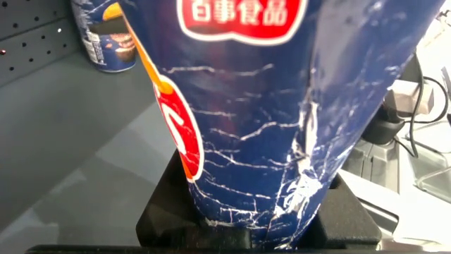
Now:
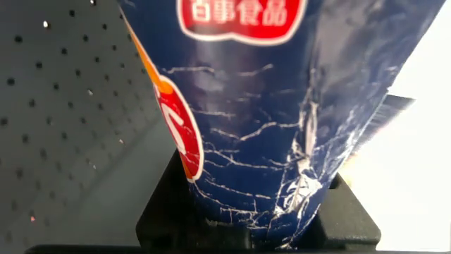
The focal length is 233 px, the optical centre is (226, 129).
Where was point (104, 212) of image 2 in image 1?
[35, 97]
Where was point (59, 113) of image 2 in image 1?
out of view
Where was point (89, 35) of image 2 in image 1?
out of view
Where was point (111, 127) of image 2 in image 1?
[56, 22]
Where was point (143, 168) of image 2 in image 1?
[82, 73]
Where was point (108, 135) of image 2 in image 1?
[52, 29]
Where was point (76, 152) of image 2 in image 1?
[14, 29]
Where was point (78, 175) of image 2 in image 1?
[12, 55]
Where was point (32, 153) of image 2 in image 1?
out of view
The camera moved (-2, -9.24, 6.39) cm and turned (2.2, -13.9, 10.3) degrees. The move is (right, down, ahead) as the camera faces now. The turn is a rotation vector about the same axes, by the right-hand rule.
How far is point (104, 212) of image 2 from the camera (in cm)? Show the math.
Match in image 1: (35, 97)
Lens distortion: small
Without the rotation = (35, 97) rotated by (-2.2, 13.9, -10.3) degrees = (114, 135)
Parallax in y = 135 - 212 = -77 px
Pixels from centre = 135 - 129 = 6 px
Depth = (focal length * move down - pixels from centre * move ahead) / parallax = (233 * (-9.24) - 6 * 6.39) / (-77) = (-2152.92 - 38.34) / (-77) = -2191.26 / (-77) = 28.5 cm
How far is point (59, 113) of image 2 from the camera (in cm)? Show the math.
Match in image 1: out of view, so can't triangulate
Depth ≈ 23.0 cm
